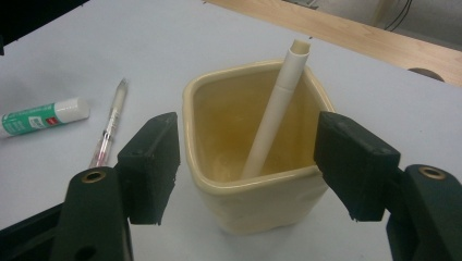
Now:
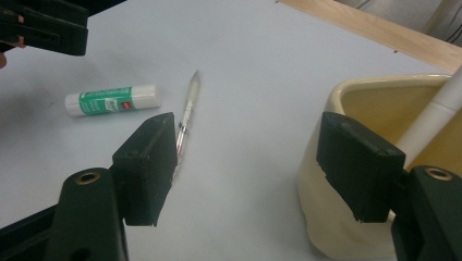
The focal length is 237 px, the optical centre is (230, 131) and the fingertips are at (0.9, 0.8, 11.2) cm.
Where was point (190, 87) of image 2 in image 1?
[115, 96]
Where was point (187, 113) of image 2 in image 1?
[112, 121]
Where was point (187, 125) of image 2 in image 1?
[111, 133]
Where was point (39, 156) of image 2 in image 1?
out of view
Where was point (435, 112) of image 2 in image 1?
[277, 93]
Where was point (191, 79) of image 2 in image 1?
[117, 88]
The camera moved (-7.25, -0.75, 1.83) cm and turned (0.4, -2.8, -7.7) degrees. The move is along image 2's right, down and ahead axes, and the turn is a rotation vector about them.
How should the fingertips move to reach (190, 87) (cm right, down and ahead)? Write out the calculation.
Match in image 1: (115, 96)
Lens distortion: small
Without the rotation = (115, 96) rotated by (-0.4, 2.8, 7.7) degrees = (135, 84)
Shift in x = 135 - 190 = -55 px
Pixels from centre = 135 - 230 = -95 px
Depth = (focal length * move right - pixels from centre * move ahead) / shift = (237 * (-7.25) - (-95) * 1.83) / (-55) = (-1718.25 - (-173.85)) / (-55) = -1544.4 / (-55) = 28.1 cm
Right of the camera = (x - centre x) * depth / focal length = (190 - 230) * 28.1 / 237 = -4.7 cm
Down from the camera = (y - centre y) * depth / focal length = (87 - 131) * 28.1 / 237 = -5.2 cm
Offset = (right, down, depth) - fingertips = (-4.7, -5.2, 28.1) - (0.9, 0.8, 11.2) = (-5.6, -6.0, 16.9) cm
Between the fingers? no
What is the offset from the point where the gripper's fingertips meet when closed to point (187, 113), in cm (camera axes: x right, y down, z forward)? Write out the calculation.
Match in image 1: (112, 121)
Lens distortion: small
Without the rotation = (112, 121) rotated by (-0.4, 2.8, 7.7) degrees = (128, 108)
Shift in x = 128 - 187 = -59 px
Pixels from centre = 128 - 230 = -102 px
Depth = (focal length * move right - pixels from centre * move ahead) / shift = (237 * (-7.25) - (-102) * 1.83) / (-59) = (-1718.25 - (-186.66)) / (-59) = -1531.59 / (-59) = 26.0 cm
Right of the camera = (x - centre x) * depth / focal length = (187 - 230) * 26.0 / 237 = -4.7 cm
Down from the camera = (y - centre y) * depth / focal length = (113 - 131) * 26.0 / 237 = -2.0 cm
Offset = (right, down, depth) - fingertips = (-4.7, -2.0, 26.0) - (0.9, 0.8, 11.2) = (-5.6, -2.8, 14.8) cm
Between the fingers? no
